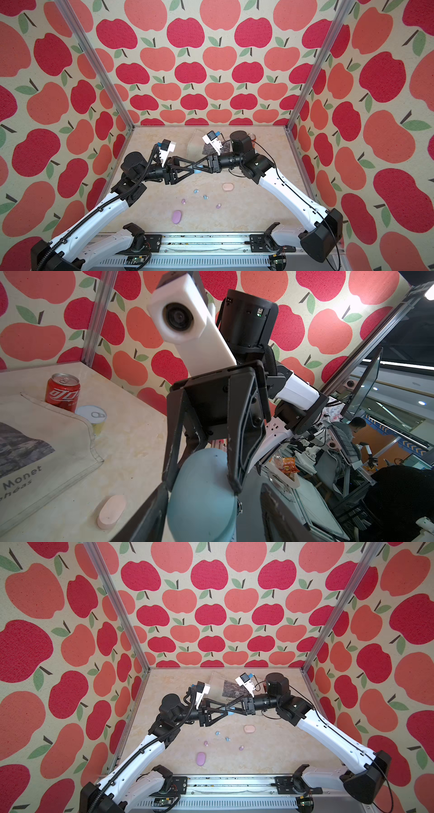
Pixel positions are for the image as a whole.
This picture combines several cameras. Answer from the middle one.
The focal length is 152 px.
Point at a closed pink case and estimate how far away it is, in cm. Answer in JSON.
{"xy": [112, 511], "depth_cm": 32.6}
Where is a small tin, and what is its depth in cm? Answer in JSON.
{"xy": [93, 417], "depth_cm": 43.4}
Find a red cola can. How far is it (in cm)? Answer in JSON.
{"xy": [62, 391], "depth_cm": 39.6}
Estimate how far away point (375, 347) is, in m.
0.611
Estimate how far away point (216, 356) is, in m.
0.136
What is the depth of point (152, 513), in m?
0.072
